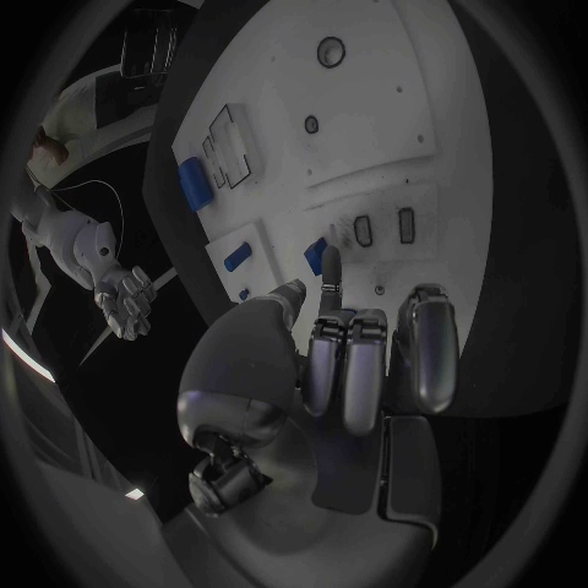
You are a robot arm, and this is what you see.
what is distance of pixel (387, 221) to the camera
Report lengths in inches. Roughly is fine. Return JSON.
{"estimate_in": 5}
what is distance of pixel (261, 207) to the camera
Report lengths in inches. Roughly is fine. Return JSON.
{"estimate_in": 7}
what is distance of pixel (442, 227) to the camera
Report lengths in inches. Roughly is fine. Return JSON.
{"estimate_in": 4}
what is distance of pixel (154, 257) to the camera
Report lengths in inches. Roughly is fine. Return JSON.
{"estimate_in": 42}
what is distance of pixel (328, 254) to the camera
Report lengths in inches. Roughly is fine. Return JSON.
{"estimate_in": 5}
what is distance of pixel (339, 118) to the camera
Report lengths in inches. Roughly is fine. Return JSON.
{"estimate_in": 4}
